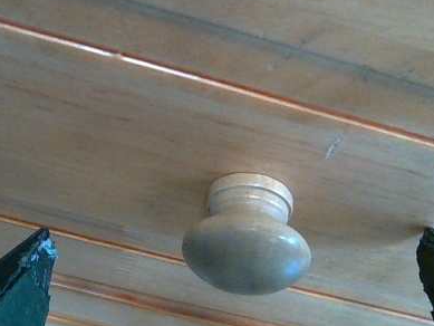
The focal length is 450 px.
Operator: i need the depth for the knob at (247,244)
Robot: The knob at (247,244) sits about 0.079 m away.
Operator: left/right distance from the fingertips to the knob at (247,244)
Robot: Roughly 0.002 m right.
